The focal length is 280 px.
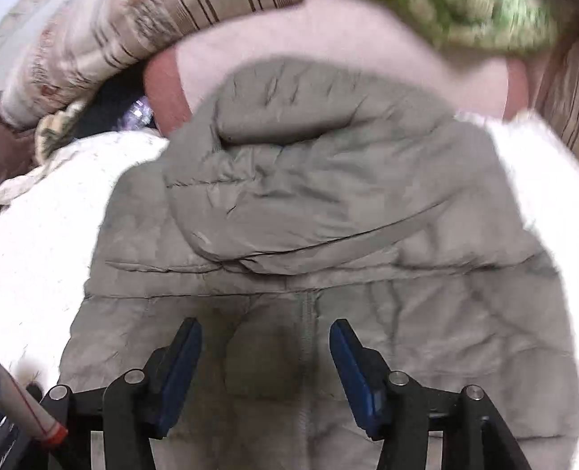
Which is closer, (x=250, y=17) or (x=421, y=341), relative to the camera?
(x=421, y=341)

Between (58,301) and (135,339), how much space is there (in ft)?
0.63

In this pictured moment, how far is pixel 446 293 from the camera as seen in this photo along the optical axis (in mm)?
205

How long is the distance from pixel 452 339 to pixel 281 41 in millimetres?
454

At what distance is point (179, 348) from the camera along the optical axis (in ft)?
0.27

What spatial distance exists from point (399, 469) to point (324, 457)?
14.2 centimetres

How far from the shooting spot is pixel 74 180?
41.7 cm

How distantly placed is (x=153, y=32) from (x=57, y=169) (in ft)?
1.24

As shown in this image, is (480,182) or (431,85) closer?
(480,182)

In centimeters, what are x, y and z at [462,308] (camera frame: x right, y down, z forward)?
(14.7, 5.8, 19.2)

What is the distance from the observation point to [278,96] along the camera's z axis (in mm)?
238

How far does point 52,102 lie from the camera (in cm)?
38.0

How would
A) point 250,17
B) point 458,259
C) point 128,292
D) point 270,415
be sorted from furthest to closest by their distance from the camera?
point 250,17 > point 128,292 > point 458,259 > point 270,415

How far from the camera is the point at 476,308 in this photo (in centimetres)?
18.8

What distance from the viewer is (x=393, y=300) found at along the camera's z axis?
212mm

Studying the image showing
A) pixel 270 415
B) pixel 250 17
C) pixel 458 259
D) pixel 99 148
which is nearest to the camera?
pixel 270 415

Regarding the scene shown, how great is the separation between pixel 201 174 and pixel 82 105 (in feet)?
1.69

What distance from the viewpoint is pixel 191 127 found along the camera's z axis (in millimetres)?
231

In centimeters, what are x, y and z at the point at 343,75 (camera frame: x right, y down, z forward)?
(5.5, -15.7, 23.5)

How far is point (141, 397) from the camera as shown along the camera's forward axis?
0.196ft

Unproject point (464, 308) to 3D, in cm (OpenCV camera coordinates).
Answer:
(14.9, 5.8, 19.2)

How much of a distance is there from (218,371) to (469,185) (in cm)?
23.8
